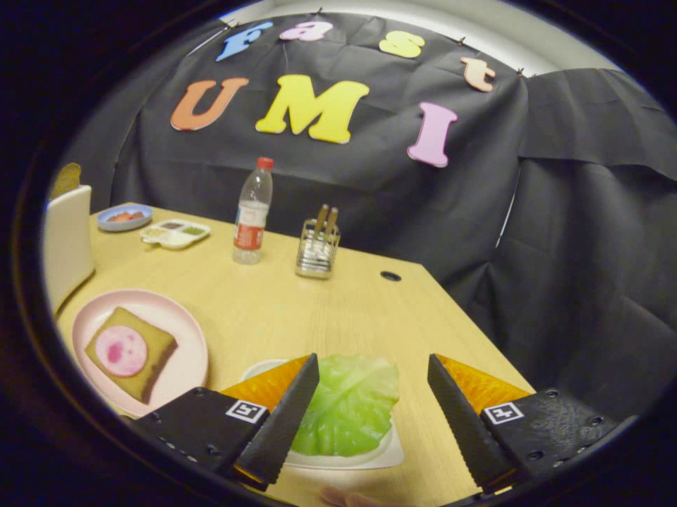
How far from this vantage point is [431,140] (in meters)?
0.686

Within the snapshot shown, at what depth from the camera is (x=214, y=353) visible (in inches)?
8.27

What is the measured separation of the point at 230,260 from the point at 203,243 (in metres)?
0.127

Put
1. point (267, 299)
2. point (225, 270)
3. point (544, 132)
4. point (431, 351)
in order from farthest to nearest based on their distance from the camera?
point (544, 132)
point (225, 270)
point (267, 299)
point (431, 351)

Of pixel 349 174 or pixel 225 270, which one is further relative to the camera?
pixel 349 174

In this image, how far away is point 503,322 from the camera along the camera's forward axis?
63.8 cm

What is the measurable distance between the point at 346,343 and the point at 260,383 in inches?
8.18

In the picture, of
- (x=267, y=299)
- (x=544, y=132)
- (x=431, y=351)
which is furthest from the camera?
(x=544, y=132)

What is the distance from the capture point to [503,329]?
626 millimetres

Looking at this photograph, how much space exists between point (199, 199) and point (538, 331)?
1291 millimetres

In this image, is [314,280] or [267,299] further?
[314,280]

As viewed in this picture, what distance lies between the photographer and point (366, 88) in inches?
24.62

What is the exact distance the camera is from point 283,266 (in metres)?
0.489

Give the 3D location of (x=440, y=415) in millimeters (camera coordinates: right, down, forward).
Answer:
(100, 210, 168)

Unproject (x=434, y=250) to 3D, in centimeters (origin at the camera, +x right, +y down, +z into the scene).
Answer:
(37.0, -1.5, 82.5)

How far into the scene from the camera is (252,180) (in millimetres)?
391

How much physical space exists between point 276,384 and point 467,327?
0.400 m

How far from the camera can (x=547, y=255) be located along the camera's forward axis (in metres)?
0.509

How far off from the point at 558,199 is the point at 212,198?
122.4 cm

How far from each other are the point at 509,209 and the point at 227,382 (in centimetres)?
103.0

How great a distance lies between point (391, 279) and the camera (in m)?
0.537

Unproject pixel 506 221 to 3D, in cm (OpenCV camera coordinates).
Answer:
(66.5, -15.6, 72.2)

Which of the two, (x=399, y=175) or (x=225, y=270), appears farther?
(x=399, y=175)
